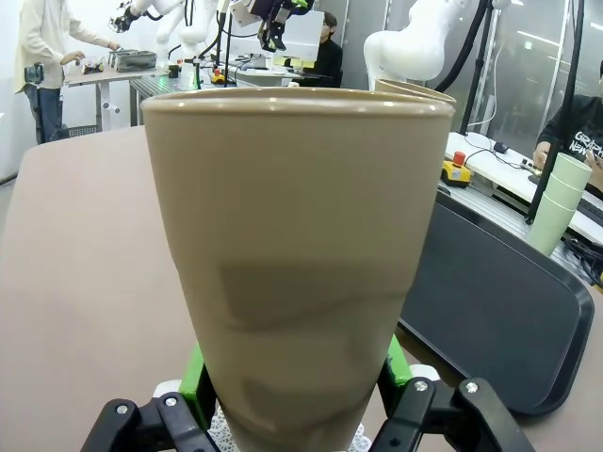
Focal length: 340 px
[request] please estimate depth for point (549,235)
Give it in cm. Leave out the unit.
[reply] 57.8
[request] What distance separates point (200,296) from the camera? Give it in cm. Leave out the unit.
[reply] 7.4
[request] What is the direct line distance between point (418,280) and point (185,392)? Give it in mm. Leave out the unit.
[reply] 259
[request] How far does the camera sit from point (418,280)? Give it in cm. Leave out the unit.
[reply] 30.5
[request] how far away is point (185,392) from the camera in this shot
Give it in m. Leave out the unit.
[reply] 0.091
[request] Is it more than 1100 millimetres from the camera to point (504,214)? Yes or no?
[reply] No
